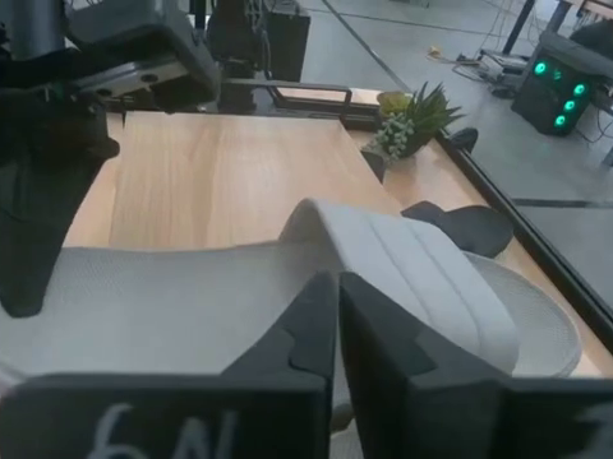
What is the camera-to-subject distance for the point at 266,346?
0.220ft

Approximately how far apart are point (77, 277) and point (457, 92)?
13.131ft

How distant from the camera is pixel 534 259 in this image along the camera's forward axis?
535 millimetres

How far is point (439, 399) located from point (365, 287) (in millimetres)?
46

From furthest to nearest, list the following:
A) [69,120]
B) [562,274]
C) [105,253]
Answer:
[562,274] > [105,253] > [69,120]

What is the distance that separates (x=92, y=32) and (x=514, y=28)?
4.685m

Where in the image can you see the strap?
(401,276)

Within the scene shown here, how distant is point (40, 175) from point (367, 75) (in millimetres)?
3444

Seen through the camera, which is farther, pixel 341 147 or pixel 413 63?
pixel 413 63

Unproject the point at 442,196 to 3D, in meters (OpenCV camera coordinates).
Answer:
(0.205, -0.049, 0.629)

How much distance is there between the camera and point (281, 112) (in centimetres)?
69.4

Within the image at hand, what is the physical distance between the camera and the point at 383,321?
7.8 cm

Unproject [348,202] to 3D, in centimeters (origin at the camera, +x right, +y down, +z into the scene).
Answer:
(3.1, -2.0, 30.8)

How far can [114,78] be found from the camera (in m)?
0.155

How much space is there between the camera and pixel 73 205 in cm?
17.3

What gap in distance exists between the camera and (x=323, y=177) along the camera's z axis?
1.070 feet

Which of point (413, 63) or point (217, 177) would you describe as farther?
point (413, 63)

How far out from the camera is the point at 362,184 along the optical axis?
33.0cm
